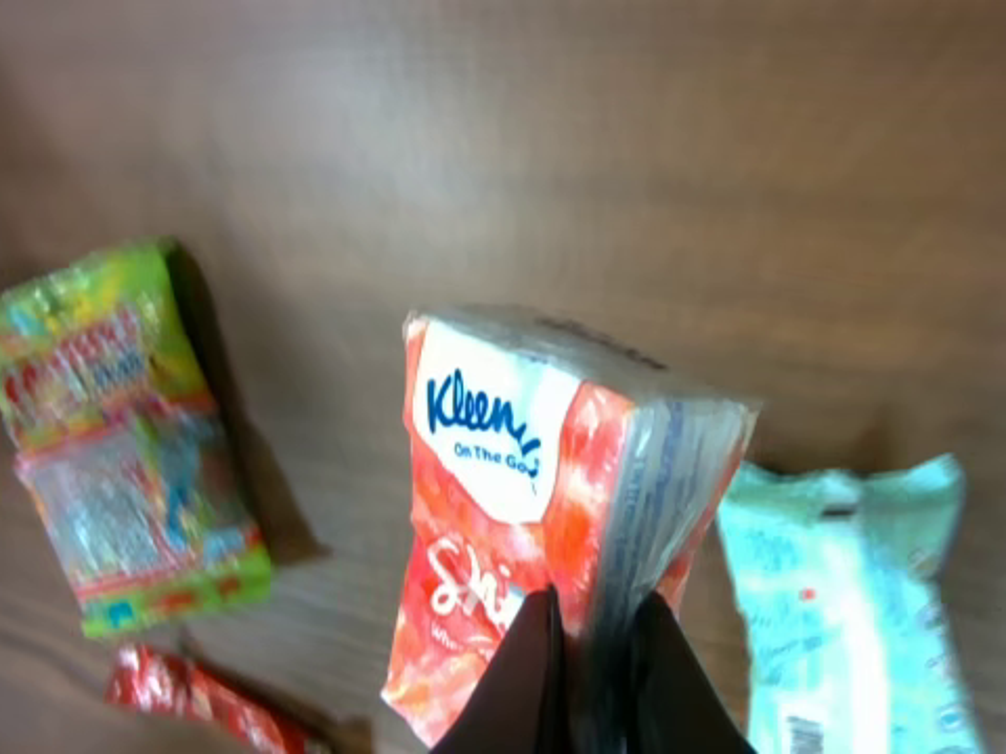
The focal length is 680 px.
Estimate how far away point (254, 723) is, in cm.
35.4
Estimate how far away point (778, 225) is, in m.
0.247
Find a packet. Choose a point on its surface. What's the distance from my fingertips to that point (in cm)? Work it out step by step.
Where the fingertips would meet: pixel (597, 624), depth ≈ 9.5 cm
Packet: pixel (72, 346), depth ≈ 33.0 cm
Forward = object depth - fingertip depth = 33.0 - 9.5 = 23.5 cm
Right of the fingertips ≈ -25.8 cm
Down from the fingertips ≈ -4.9 cm
Distance = √(forward² + right² + down²) = √(23.5² + (-25.8)² + (-4.9)²) = 35.2 cm
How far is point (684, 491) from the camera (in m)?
0.087
